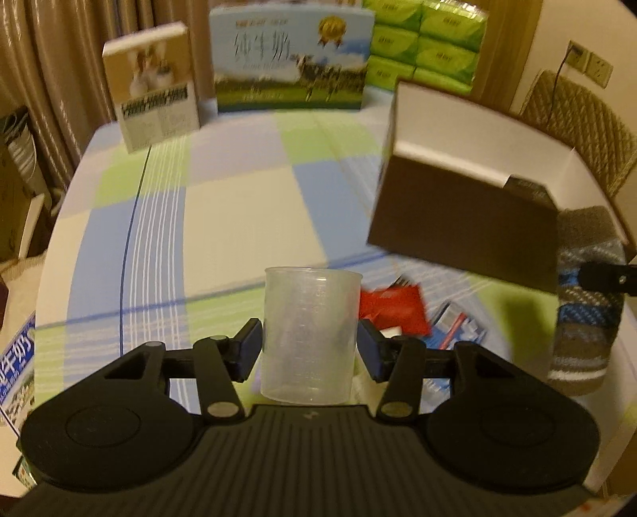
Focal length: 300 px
(1) Give me the direct distance from the spot at (69, 209) to the spot at (262, 253).
A) 18.5 cm
B) 30.9 cm
C) 51.5 cm
Solution: B
(2) Are the camera and the spot at (325, 307) less than 6 cm apart?
A) Yes
B) No
Solution: B
(3) In three-dimensional space, how far apart are the spot at (190, 295) and the spot at (205, 453)?
A) 16.6 cm
B) 24.0 cm
Solution: B
(4) depth of the spot at (149, 125)
A) 14.3 cm
B) 64.1 cm
C) 23.6 cm
D) 38.9 cm
Solution: D
(5) Estimate the distance between the camera and the spot at (83, 253).
A) 12.8 cm
B) 28.2 cm
Solution: B
(6) Tell me how far into the scene the spot at (262, 253) sits, measured from the camera.
A) 17.5 cm
B) 10.1 cm
C) 30.2 cm
Solution: C
(7) Which of the spot at (205, 453) and the spot at (69, 209) is at the greater distance from the camera?
A) the spot at (69, 209)
B) the spot at (205, 453)
Solution: A
